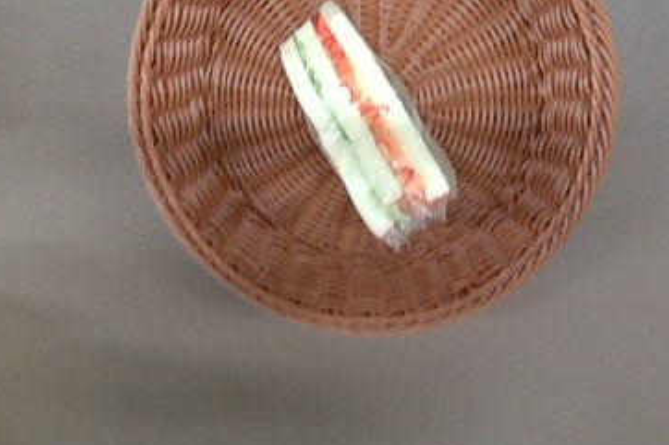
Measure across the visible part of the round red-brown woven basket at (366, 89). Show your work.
True size ≈ 29.0 cm
Edges: (140, 157), (607, 17)
Size in pixels = sqrt((607 - 140)^2 + (157 - 17)^2) = 488 px
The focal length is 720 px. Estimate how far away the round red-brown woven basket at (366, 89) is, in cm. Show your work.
Distance = focal length * true size / size in pixels = 720 * 29.0 / 488 = 42.8 cm
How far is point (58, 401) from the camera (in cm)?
57.0
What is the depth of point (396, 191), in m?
0.374
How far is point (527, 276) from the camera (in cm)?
46.0
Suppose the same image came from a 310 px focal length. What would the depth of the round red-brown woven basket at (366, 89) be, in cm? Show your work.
Distance = focal length * true size / size in pixels = 310 * 29.0 / 488 = 18.4 cm
